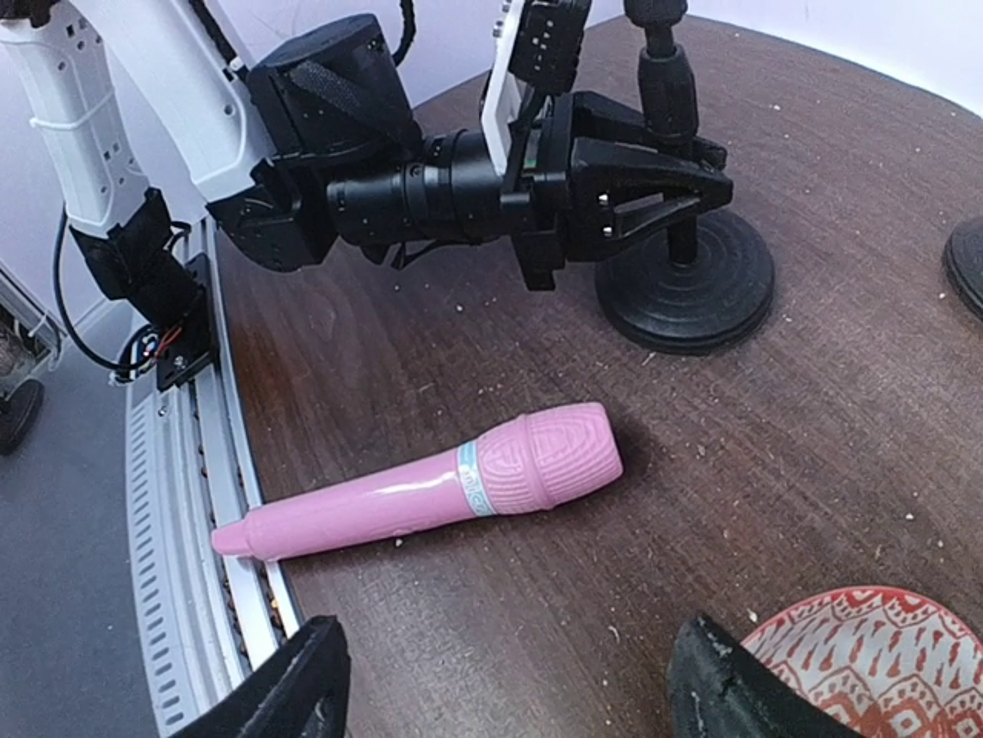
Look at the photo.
- Would a person facing the camera need to reach to their left to get the round pink-and-white patterned dish @ <879, 657>?
= yes
- To tow the round pink-and-white patterned dish @ <879, 657> further from the centre of the photo, which side of it should the rope be tied to, right or left?
= right
